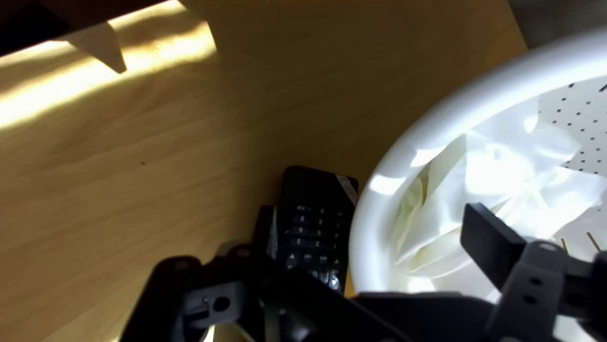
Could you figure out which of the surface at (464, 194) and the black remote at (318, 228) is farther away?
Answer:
the black remote at (318, 228)
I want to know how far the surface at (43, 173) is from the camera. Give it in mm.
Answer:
197 millimetres
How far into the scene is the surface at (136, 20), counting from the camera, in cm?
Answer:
22.1 centimetres
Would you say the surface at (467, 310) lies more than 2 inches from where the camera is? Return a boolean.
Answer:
true
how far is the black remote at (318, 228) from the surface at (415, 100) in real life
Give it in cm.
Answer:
15.5 centimetres
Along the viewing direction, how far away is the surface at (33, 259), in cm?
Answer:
19.3 centimetres
